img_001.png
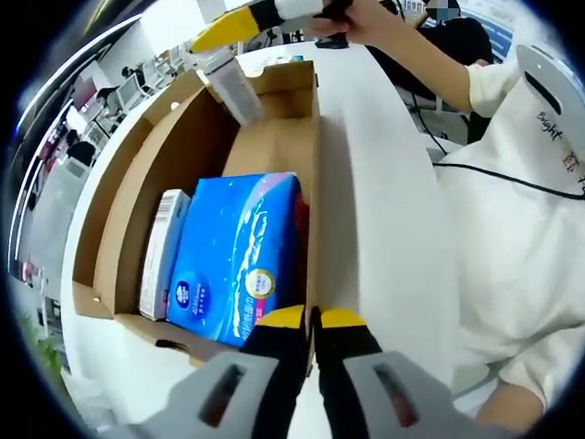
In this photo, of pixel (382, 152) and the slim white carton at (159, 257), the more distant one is pixel (382, 152).
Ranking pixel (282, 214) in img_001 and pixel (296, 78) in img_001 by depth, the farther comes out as pixel (296, 78) in img_001.
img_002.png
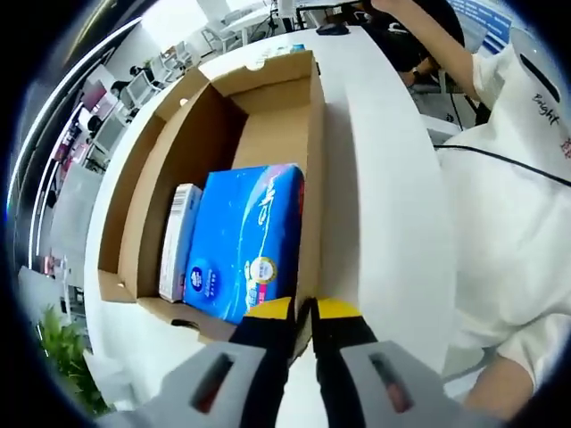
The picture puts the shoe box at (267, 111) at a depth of twenty-six centimetres.
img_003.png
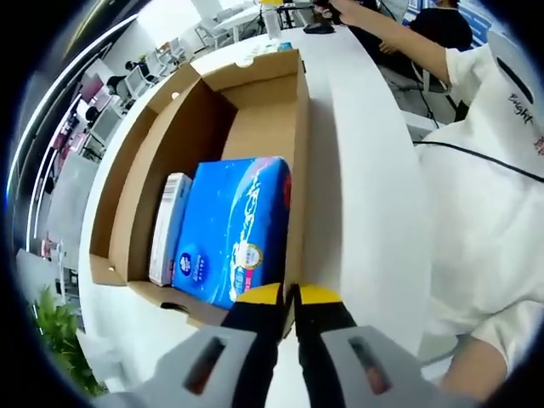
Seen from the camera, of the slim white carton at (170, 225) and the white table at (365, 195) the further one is the white table.
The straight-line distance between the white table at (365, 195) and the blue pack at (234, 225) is fourteen centimetres.
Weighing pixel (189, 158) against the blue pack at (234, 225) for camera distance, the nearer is the blue pack at (234, 225).
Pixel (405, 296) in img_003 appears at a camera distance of fourteen centimetres.
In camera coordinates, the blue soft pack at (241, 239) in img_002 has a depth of fourteen centimetres.
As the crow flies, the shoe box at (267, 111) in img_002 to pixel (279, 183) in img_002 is eighteen centimetres.
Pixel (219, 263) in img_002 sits fourteen centimetres from the camera.
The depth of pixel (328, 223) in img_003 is nineteen centimetres.
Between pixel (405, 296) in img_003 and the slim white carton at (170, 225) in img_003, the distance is twenty-five centimetres.
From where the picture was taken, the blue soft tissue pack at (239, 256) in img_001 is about thirteen centimetres away.
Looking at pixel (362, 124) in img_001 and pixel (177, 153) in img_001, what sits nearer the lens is pixel (177, 153) in img_001.
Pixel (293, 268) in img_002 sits fourteen centimetres from the camera.
